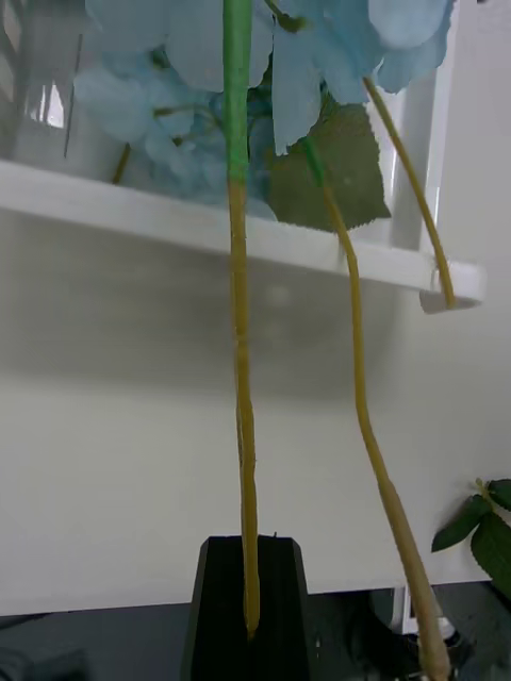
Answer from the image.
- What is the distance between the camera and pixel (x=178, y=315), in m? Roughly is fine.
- Around 0.26 m.
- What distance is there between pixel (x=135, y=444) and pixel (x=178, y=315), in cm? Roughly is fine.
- 8 cm or so.
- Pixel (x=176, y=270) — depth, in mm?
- I'd estimate 262 mm.
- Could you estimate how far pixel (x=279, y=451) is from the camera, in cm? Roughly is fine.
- Pixel (x=279, y=451) sits about 28 cm away.
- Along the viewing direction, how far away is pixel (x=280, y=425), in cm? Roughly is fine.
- 28 cm, roughly.
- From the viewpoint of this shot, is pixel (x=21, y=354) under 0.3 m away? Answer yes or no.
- yes
